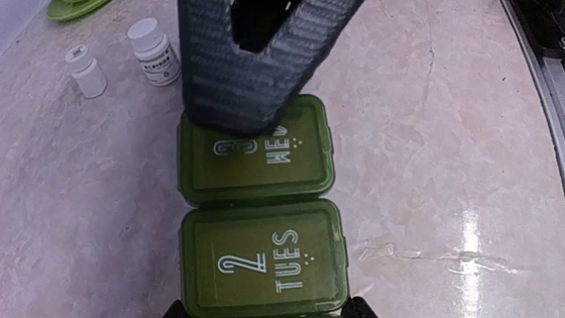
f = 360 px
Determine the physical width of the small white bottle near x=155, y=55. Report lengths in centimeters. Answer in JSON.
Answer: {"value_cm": 3.1}
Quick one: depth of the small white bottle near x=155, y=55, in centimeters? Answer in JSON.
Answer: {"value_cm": 29.4}
